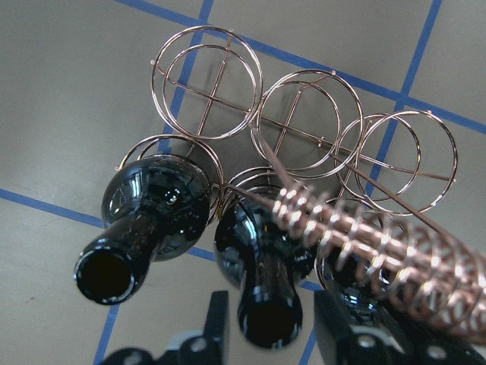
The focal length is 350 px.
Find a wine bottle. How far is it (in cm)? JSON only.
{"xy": [156, 199], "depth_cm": 21.1}
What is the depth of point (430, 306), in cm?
11.7
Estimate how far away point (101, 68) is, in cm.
37.2
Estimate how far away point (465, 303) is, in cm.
11.1
